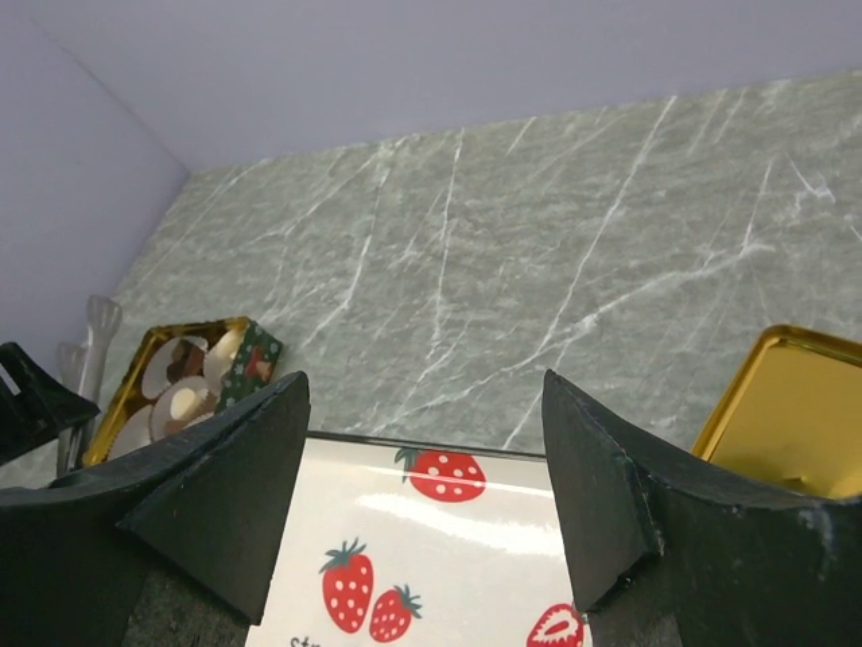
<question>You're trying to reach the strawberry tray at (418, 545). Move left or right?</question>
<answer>left</answer>
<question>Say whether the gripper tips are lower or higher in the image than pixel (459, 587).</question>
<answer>In the image, the gripper tips appear higher than pixel (459, 587).</answer>
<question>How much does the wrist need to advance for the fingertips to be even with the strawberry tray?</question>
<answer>44 mm forward.</answer>
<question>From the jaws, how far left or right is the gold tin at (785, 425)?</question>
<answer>Should be 225 mm to the right.</answer>
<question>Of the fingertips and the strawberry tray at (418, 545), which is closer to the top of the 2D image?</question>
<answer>The fingertips are closer to the top edge than the strawberry tray at (418, 545).</answer>
